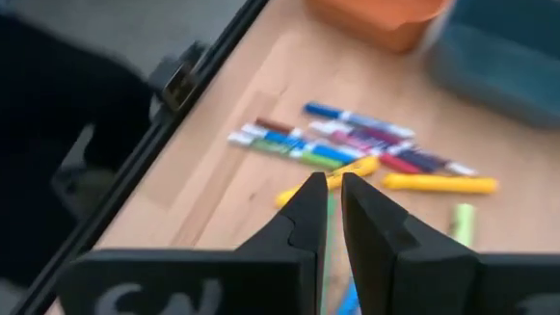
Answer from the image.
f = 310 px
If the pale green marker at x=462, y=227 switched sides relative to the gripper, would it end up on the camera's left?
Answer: yes
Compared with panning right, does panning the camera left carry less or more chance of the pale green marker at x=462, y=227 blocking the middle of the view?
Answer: less
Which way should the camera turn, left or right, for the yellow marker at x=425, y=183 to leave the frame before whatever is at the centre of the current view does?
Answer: left
